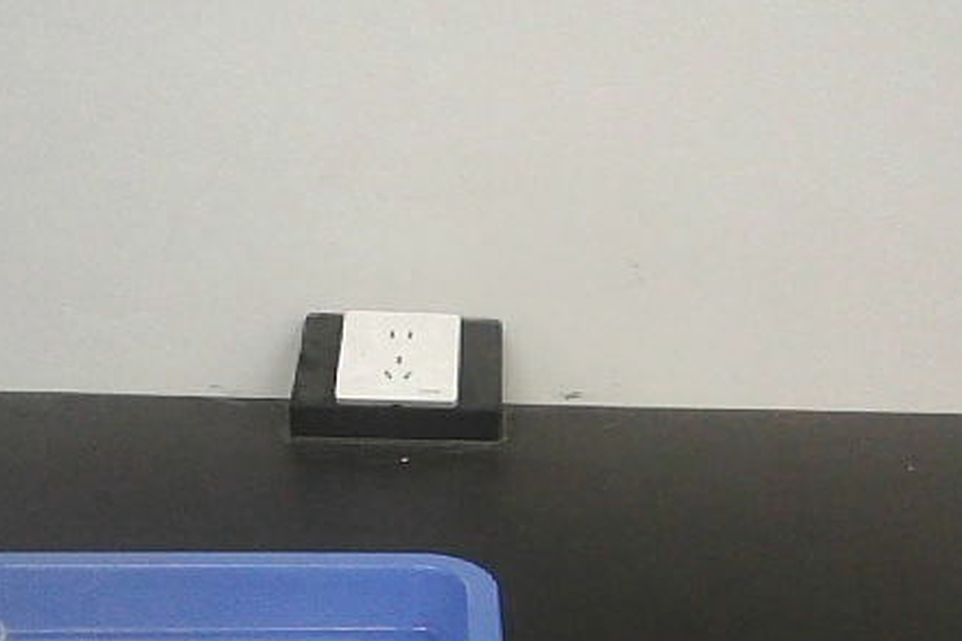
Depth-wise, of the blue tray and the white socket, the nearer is the blue tray.
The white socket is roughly 88 mm across.
